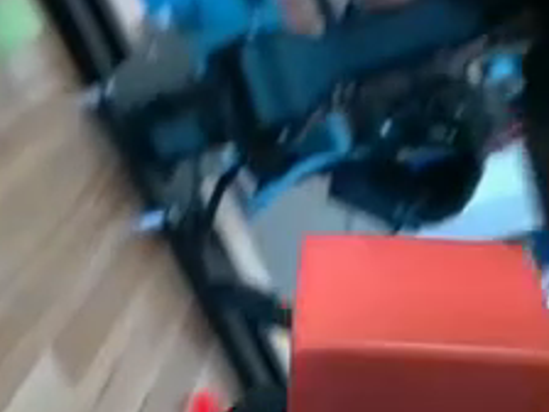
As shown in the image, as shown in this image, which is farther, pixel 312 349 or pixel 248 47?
pixel 248 47

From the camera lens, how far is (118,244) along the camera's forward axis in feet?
1.965

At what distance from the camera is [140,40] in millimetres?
707

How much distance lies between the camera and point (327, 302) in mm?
95

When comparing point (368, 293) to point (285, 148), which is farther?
point (285, 148)

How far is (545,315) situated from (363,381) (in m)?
0.024

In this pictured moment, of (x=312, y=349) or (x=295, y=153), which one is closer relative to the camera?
(x=312, y=349)

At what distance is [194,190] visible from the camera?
68.3 cm

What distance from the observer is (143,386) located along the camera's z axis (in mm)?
568

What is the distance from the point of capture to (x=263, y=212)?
2.238 ft

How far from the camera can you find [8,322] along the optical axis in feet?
1.491

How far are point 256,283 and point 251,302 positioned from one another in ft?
0.075

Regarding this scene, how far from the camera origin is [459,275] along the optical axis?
0.334 ft

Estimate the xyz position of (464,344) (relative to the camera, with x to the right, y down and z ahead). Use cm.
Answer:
(2.1, 1.5, 8.6)

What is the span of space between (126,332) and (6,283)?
125mm

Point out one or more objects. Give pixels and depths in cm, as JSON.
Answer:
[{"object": "red block", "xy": [422, 391], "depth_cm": 8.6}]

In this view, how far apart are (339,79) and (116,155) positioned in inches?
7.21

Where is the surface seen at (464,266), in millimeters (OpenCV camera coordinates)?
(26, 8, 105)
